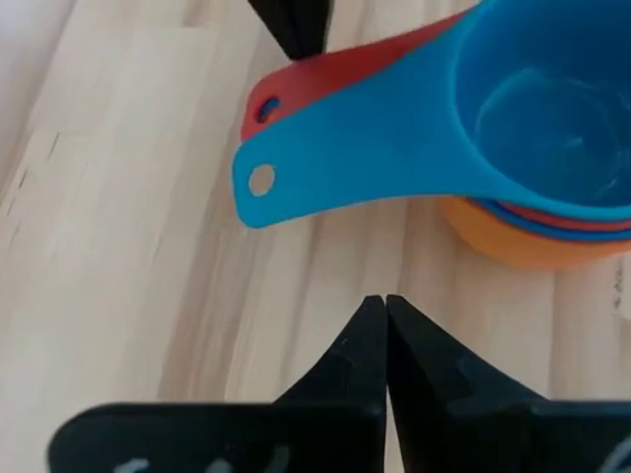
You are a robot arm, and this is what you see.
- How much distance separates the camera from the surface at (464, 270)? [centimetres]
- ~16 centimetres
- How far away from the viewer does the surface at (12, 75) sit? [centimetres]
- ~24 centimetres
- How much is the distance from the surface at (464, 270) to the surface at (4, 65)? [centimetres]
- ~26 centimetres
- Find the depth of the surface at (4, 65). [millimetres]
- ~243 millimetres
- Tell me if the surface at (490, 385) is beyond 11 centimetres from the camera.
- nope
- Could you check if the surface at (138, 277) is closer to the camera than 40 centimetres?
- yep
